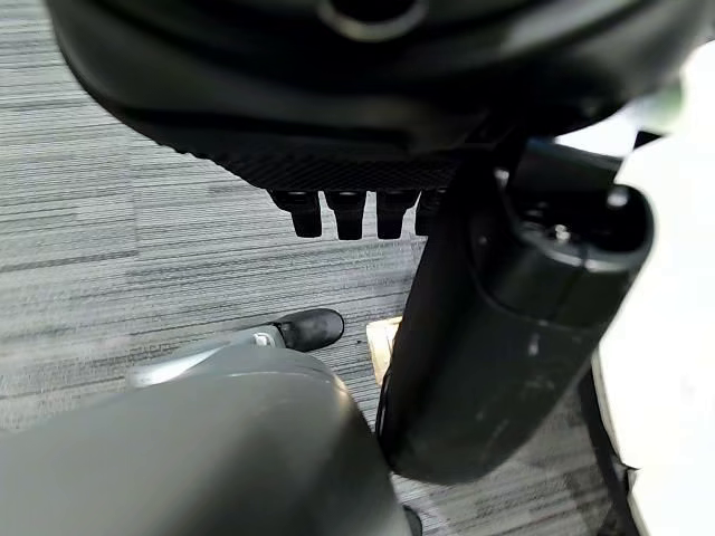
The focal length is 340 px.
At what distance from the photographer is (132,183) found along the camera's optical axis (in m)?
0.591

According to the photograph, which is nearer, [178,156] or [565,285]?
[565,285]

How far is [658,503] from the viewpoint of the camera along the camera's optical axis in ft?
0.835

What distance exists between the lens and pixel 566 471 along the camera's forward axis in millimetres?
636

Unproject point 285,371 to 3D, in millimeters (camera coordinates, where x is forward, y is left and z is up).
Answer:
(110, 29, -29)

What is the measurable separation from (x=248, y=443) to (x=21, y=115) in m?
0.837

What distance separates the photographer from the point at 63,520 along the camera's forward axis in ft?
0.206

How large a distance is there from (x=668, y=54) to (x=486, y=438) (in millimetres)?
70

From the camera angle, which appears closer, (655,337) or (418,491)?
(655,337)

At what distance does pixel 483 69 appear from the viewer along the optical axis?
0.047m

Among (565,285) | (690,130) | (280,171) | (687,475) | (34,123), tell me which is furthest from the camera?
(34,123)

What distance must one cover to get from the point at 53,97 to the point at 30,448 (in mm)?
801

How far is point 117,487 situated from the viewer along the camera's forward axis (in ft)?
0.232

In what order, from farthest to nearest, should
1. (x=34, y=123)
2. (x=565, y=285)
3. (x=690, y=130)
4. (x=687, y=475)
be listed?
(x=34, y=123), (x=690, y=130), (x=687, y=475), (x=565, y=285)

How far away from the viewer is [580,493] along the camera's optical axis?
0.633m

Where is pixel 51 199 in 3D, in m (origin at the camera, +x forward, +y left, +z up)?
(0.568, 0.549, 0.140)

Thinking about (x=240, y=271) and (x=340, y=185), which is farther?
(x=240, y=271)

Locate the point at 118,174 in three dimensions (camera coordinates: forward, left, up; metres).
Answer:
(0.590, 0.449, 0.188)

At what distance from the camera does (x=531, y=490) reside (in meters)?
0.618

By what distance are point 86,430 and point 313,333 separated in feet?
1.617

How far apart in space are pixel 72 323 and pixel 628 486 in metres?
0.749

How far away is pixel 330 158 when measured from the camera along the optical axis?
72 mm
